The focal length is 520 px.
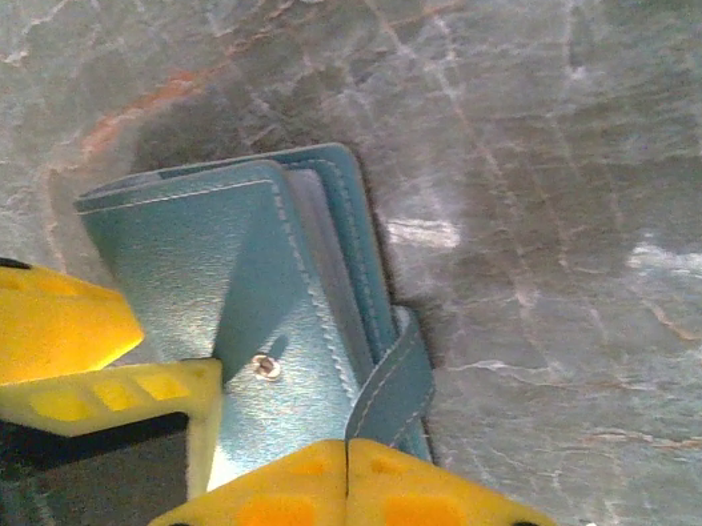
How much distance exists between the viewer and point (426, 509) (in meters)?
0.071

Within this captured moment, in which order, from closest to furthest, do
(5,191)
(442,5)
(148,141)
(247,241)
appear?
(442,5)
(247,241)
(148,141)
(5,191)

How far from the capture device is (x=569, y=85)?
0.292 ft

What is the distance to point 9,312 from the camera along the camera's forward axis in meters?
0.135

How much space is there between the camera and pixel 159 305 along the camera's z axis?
13.8cm

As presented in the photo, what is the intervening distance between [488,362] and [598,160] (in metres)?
0.054

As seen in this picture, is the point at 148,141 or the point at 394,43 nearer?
the point at 394,43

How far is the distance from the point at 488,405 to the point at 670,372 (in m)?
0.042

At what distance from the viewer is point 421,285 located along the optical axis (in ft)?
0.401

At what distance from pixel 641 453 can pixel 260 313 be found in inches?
3.70

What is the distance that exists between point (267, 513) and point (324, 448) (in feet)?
0.053

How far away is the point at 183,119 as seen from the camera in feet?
0.422

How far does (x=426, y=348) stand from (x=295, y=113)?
65 mm

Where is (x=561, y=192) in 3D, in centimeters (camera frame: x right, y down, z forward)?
(4.0, -1.3, 9.8)

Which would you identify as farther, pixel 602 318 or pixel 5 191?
pixel 5 191

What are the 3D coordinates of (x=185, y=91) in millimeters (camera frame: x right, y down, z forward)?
(-39, -41, 124)

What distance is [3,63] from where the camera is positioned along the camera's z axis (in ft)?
0.480

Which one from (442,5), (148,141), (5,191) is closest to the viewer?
(442,5)

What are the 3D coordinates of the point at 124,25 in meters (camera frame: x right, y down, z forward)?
(-0.053, -0.056, 0.122)

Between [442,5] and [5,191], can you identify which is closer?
[442,5]

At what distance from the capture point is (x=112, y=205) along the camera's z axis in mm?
126

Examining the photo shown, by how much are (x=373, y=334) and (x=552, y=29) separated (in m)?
0.072

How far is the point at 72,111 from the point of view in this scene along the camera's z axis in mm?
144
